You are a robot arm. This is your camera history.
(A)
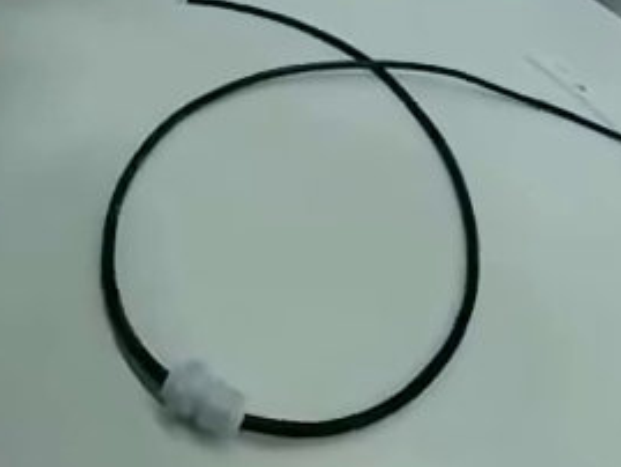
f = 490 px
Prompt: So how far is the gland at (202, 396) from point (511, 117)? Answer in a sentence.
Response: My estimate is 32.8cm.

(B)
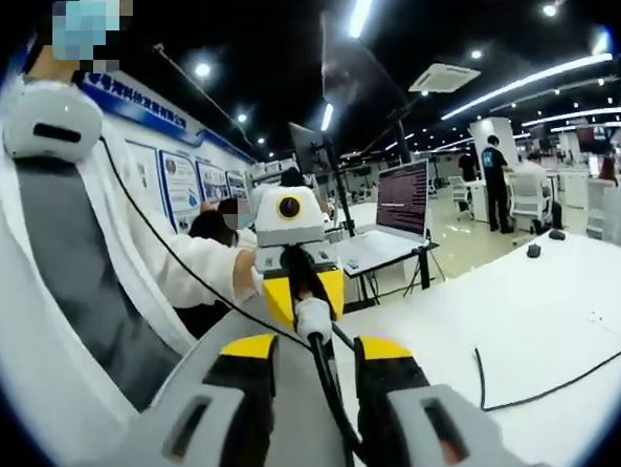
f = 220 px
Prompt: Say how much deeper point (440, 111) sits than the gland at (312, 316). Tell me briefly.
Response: 375.9cm more distance.

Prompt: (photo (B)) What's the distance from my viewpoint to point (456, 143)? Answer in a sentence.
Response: That's 460.2cm.

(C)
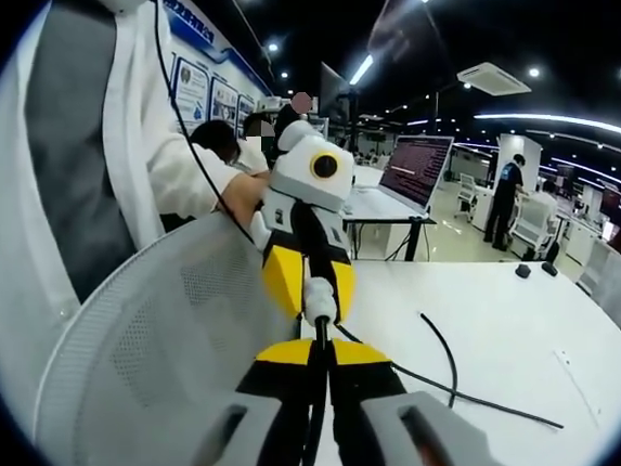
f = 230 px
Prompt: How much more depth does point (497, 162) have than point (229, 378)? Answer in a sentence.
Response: Point (497, 162) is 385.0cm farther back.

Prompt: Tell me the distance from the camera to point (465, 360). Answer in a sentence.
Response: The camera is 29.4cm from point (465, 360).

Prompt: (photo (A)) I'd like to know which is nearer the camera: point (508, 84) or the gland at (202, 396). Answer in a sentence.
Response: The gland at (202, 396) is closest.

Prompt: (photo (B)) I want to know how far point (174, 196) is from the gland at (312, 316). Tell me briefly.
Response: Somewhere around 223.9cm.

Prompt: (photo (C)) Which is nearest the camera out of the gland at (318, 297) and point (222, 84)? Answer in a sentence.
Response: Pretty sure it's the gland at (318, 297).

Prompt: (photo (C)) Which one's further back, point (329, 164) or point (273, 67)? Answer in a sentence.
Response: It would be point (273, 67).

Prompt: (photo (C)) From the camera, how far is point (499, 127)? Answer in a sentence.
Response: Its depth is about 383.9cm.

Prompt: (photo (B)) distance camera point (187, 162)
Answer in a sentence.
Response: Its depth is about 221.4cm.

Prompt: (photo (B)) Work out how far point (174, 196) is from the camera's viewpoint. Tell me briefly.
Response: Maybe 186.9cm.

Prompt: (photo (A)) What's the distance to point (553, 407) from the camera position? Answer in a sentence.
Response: Point (553, 407) sits about 21.0cm away.

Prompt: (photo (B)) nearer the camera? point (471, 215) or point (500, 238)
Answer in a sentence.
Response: Point (500, 238) sits closer.

